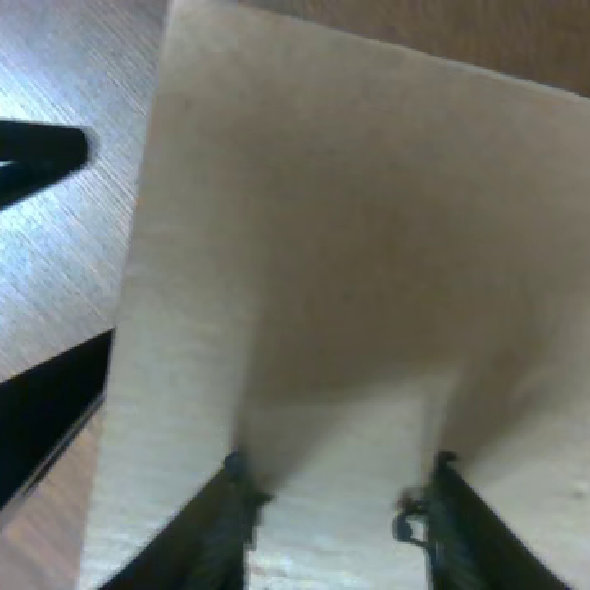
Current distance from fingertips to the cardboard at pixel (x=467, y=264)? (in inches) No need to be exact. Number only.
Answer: 2
